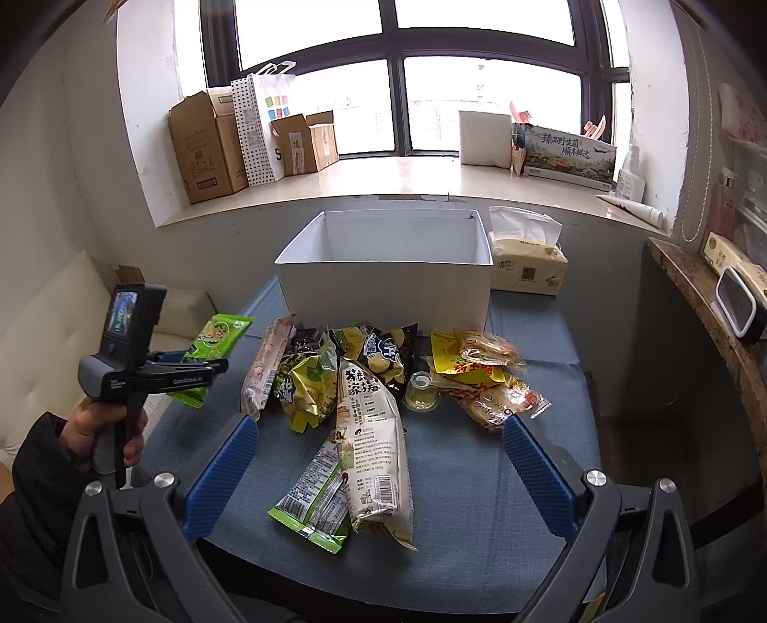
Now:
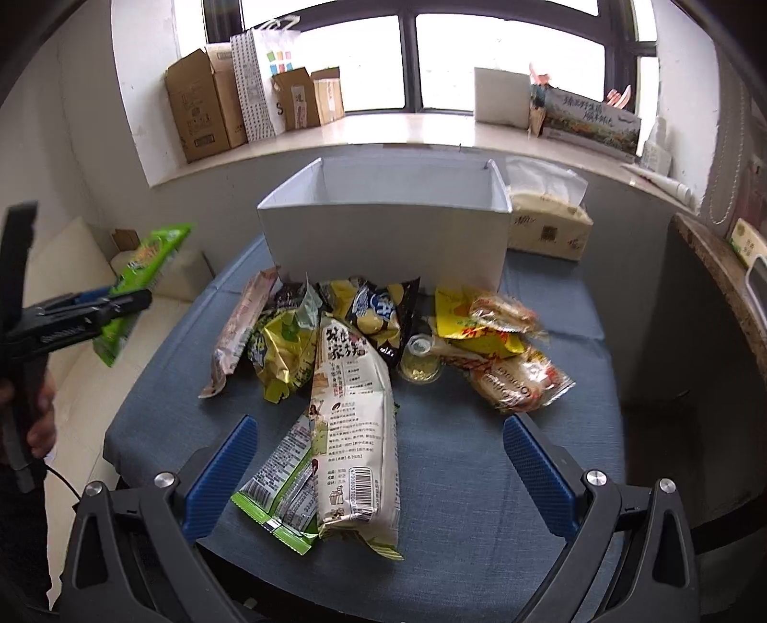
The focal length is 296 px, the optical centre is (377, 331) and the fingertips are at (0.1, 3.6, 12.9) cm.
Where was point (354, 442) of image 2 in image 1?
[375, 457]
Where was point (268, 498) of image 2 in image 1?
[302, 510]
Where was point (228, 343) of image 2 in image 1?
[257, 383]
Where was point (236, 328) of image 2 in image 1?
[262, 370]
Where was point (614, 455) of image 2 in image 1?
[591, 462]
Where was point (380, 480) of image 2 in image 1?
[398, 485]
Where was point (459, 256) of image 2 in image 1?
[450, 303]
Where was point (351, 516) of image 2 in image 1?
[378, 511]
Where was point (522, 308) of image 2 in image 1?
[504, 344]
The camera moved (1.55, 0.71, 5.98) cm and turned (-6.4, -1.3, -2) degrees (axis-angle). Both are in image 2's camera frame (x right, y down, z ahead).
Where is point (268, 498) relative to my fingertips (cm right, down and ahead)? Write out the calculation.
Same point in image 1: (302, 510)
Lens distortion: too large to triangulate
Estimated depth ≈ 19.4 cm
Right of the camera ≈ -8.6 cm
Down from the camera ≈ 13.1 cm
Offset = (right, down, depth) - fingertips = (-8.6, 13.1, 19.4) - (0.1, 3.6, 12.9) = (-8.7, 9.5, 6.5) cm
If I closed now, would that point be between the fingertips? no
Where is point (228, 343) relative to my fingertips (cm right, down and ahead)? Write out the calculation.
Same point in image 1: (257, 383)
Lens distortion: too large to triangulate
Estimated depth ≈ 27.3 cm
Right of the camera ≈ -15.2 cm
Down from the camera ≈ 1.2 cm
Offset = (right, down, depth) - fingertips = (-15.2, 1.2, 27.3) - (0.1, 3.6, 12.9) = (-15.3, -2.4, 14.4) cm
If I closed now, would that point be between the fingertips? no
